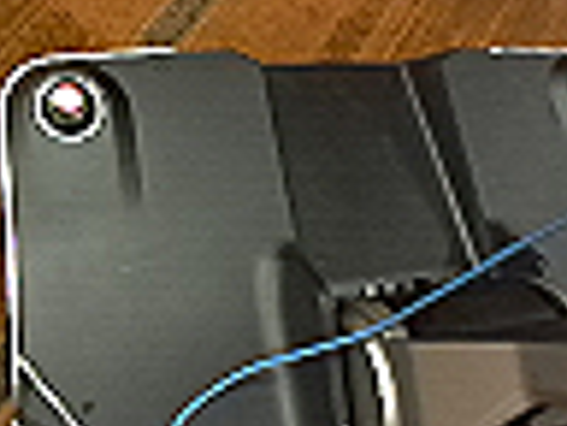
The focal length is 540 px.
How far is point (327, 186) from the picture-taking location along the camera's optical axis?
1.688 ft

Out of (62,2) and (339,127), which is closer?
(339,127)

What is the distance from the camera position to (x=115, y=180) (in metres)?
0.421

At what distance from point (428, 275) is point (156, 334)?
26.5 cm

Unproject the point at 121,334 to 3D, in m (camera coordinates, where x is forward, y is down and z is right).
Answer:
(0.387, 0.090, -0.121)

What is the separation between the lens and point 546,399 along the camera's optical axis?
268 mm

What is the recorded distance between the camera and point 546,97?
59.5 cm

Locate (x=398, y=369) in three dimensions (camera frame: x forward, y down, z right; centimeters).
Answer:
(34.8, 10.1, 7.4)

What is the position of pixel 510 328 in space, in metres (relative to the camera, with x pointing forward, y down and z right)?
(0.340, 0.072, 0.140)

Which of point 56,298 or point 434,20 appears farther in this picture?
point 434,20

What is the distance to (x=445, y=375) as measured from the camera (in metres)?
0.323

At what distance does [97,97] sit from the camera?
432 millimetres

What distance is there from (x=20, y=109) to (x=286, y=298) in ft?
0.846

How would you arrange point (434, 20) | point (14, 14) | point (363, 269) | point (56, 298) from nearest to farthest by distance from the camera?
1. point (56, 298)
2. point (363, 269)
3. point (14, 14)
4. point (434, 20)

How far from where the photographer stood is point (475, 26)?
3.175 feet

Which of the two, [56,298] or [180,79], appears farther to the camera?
[180,79]

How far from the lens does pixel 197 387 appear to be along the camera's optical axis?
1.261 feet

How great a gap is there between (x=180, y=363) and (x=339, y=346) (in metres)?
0.118

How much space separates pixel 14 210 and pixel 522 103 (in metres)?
0.501

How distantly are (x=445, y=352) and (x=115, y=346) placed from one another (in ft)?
0.752

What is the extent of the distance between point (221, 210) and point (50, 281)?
0.144 metres

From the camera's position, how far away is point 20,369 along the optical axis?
366 mm

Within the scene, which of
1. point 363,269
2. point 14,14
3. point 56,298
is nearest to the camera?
point 56,298
